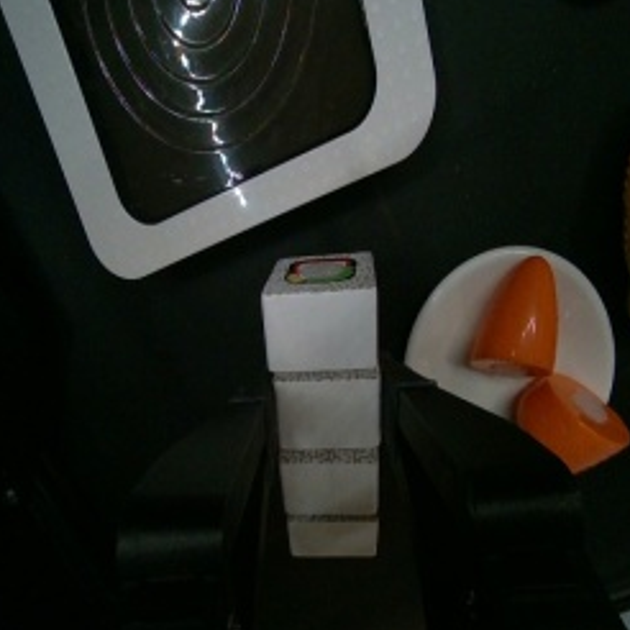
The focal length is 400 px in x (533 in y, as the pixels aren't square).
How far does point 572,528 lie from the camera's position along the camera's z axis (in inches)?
2.82

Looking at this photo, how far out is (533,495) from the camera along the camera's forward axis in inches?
2.84

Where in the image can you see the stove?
[239, 106]

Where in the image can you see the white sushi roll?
(323, 400)

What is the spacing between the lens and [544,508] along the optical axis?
0.07 meters

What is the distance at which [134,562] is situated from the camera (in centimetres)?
6.9

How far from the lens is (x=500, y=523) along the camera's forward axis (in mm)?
71

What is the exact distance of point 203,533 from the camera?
2.75 inches
